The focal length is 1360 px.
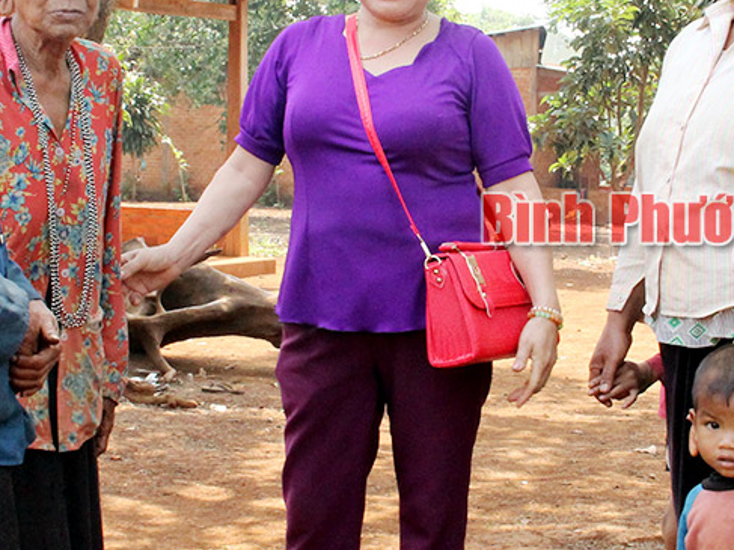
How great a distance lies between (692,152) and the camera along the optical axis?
2.86m

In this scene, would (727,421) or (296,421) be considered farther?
(296,421)

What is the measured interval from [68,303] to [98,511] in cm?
44

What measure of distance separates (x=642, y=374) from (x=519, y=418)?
451 cm

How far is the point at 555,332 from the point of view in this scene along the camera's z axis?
2.97 m

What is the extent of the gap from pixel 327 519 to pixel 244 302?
5385 mm

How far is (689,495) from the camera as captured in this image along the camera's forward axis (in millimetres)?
2682

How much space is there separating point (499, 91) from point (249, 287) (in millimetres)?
5760

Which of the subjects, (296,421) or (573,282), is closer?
(296,421)

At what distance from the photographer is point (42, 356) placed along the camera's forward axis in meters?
2.30

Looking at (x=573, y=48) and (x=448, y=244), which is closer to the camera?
(x=448, y=244)

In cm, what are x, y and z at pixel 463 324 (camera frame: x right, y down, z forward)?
(20, 10, 281)

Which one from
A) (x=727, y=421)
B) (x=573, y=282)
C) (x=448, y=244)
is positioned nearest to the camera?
(x=727, y=421)

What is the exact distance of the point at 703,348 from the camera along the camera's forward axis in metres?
2.85

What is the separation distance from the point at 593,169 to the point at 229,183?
21937mm

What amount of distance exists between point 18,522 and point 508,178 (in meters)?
1.25

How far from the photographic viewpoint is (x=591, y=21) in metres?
16.8

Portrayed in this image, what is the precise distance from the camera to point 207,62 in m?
27.0

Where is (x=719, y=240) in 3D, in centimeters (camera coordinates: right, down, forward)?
(73, -7, 280)

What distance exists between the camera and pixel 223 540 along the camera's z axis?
4986 millimetres

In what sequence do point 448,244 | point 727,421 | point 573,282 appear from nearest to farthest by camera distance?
point 727,421 < point 448,244 < point 573,282

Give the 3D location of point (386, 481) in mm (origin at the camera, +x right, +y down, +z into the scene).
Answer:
(88, 917, 6016)

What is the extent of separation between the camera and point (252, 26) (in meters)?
25.9
